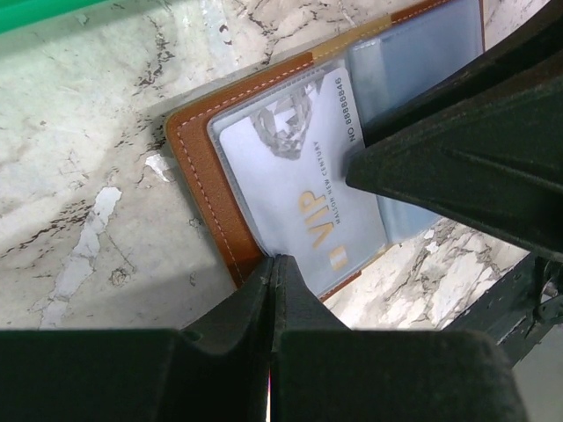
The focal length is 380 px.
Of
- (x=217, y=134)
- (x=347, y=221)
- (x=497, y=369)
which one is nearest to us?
(x=497, y=369)

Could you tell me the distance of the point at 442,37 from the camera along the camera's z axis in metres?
0.15

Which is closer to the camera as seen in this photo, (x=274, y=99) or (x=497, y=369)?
(x=497, y=369)

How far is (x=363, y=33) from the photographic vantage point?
142 mm

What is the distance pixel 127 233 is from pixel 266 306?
0.169 ft

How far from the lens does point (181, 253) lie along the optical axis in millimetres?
132

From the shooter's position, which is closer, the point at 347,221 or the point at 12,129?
the point at 12,129

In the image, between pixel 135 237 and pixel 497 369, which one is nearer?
pixel 497 369

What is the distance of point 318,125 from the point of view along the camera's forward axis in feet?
0.44

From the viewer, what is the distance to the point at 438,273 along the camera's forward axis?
0.23 meters

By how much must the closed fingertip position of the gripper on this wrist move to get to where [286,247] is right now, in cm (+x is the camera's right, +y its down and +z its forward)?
(0.4, -0.6, -0.4)

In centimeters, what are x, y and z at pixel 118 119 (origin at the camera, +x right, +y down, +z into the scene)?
(-4.6, -2.6, 11.0)

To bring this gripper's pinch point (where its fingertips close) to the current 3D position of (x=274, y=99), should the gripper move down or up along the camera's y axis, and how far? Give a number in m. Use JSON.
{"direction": "up", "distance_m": 0.056}

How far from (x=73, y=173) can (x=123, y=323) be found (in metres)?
0.05

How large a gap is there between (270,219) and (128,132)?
0.05 meters

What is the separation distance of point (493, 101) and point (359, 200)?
63 millimetres

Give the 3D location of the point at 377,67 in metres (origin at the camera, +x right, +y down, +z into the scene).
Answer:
(0.036, -0.054, 0.143)

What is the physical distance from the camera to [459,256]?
0.24m

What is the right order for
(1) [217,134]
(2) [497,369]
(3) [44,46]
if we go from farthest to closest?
(1) [217,134]
(3) [44,46]
(2) [497,369]

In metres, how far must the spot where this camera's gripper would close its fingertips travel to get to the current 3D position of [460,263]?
0.15

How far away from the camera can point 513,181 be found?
0.12 metres

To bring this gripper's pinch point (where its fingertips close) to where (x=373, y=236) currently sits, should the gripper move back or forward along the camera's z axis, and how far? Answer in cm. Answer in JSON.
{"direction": "forward", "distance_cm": 2.1}

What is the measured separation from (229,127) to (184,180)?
2.3 centimetres

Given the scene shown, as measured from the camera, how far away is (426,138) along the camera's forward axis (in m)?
0.12

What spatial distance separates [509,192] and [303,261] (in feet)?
0.26

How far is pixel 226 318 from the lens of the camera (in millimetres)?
84

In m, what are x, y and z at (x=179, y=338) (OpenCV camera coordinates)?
(-0.009, 0.011, 0.034)
